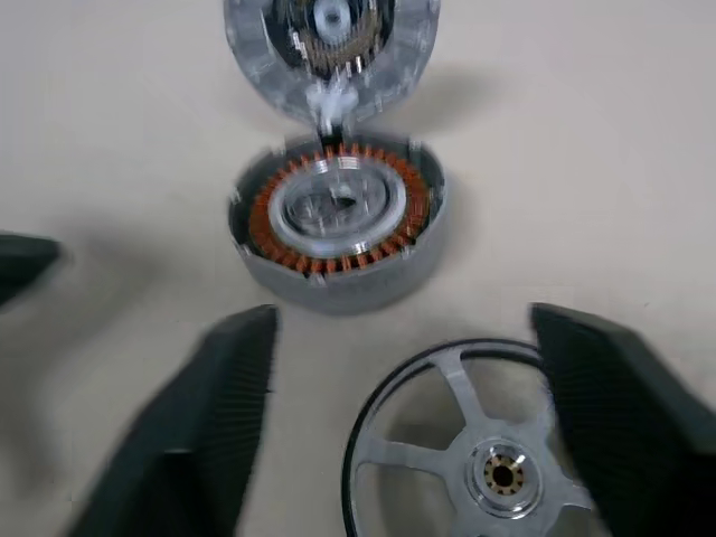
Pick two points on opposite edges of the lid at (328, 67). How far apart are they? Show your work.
Physical span ≈ 8.1 cm
Edge pixels: (241, 67), (424, 67)
Apparent span = 424 − 241 = 183 px
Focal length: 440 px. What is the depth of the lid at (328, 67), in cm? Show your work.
Depth = focal length × physical span ÷ apparent span = 440 × 8.1 ÷ 183 = 19.5 cm
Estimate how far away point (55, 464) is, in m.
0.151
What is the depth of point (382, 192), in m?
0.180
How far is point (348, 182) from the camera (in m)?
0.188
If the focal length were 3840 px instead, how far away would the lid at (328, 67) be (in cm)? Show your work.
Depth = focal length × physical span ÷ apparent span = 3840 × 8.1 ÷ 183 = 170.0 cm
